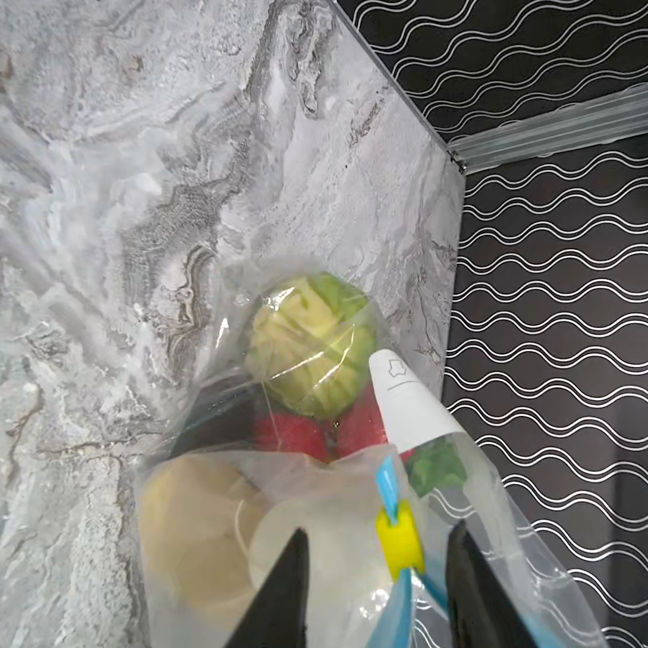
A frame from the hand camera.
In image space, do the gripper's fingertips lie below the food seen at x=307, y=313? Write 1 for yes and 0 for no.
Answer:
1
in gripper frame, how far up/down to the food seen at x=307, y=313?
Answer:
down by 0.023 m
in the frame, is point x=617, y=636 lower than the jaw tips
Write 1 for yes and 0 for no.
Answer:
1
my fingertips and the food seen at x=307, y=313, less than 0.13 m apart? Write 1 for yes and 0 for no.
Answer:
0
